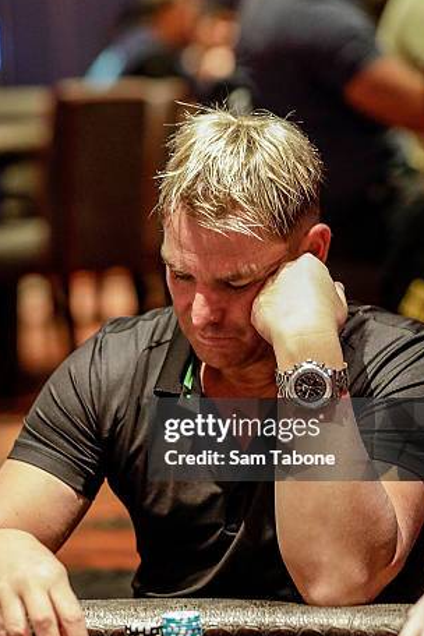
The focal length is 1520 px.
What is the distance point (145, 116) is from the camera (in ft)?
18.3

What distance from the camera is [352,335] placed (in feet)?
5.88

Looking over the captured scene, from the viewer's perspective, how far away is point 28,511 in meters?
1.72

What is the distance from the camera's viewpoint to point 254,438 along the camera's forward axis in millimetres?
1718

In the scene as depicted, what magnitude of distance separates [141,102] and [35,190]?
935 millimetres

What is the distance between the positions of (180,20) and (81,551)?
5.88 m

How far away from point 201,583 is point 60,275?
155 inches

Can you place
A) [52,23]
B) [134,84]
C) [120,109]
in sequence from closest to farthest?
1. [120,109]
2. [134,84]
3. [52,23]

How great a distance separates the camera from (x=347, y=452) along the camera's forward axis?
5.35 feet

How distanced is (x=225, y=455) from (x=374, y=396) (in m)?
0.18

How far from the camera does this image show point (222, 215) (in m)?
1.66

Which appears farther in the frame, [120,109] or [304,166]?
[120,109]

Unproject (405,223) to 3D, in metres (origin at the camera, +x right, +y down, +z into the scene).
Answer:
(0.40, -0.20, 3.18)

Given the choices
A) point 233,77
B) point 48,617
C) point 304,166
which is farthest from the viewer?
point 233,77

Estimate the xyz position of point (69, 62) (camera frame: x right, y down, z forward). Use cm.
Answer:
(-100, -179, 1064)

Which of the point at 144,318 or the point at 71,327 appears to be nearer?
the point at 144,318

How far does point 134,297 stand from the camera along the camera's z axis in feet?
21.4

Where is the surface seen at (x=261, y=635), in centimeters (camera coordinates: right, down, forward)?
(5, 30, 144)

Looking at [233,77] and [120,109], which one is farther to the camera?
[120,109]

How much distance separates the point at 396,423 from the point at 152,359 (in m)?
0.31

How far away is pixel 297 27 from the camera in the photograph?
383 cm

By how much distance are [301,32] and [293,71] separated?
11 cm

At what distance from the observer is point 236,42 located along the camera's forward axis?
160 inches
